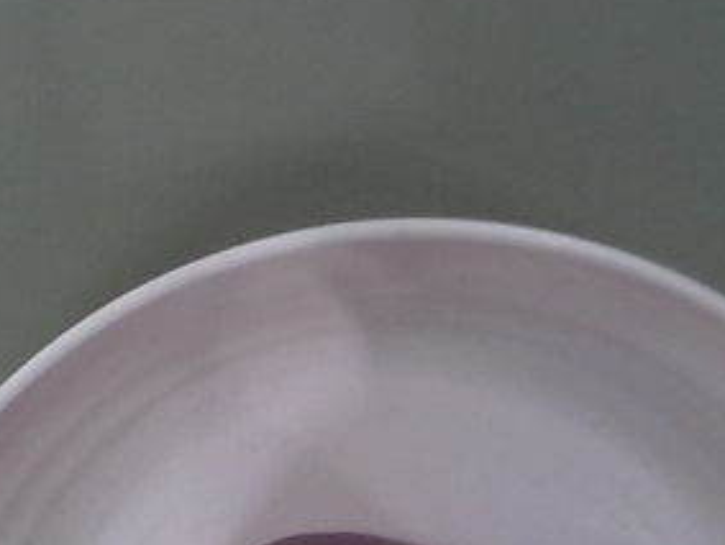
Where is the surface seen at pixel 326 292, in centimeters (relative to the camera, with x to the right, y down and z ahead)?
(-0.6, 0.3, 20.5)

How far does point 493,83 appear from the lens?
22.3 cm

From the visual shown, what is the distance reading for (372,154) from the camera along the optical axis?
0.223 metres

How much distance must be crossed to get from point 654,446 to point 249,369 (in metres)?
0.073

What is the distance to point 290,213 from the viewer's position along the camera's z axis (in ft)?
0.731

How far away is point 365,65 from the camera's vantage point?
0.221 m

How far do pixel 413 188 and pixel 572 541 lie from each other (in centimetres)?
7.0

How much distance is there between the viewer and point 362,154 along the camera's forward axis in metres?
0.223

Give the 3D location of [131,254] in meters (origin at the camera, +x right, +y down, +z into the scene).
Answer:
(-0.043, -0.003, 0.221)

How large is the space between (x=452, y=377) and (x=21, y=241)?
0.084m

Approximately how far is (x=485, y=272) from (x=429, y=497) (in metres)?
0.046

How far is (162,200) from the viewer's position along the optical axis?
8.69 inches

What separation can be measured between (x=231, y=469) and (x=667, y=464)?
0.078 m

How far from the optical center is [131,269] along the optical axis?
0.222 metres

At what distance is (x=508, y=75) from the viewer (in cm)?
22.3

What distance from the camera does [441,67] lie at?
222 mm

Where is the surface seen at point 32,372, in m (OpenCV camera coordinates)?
(-0.054, 0.017, 0.193)

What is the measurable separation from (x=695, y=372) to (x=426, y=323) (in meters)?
0.047
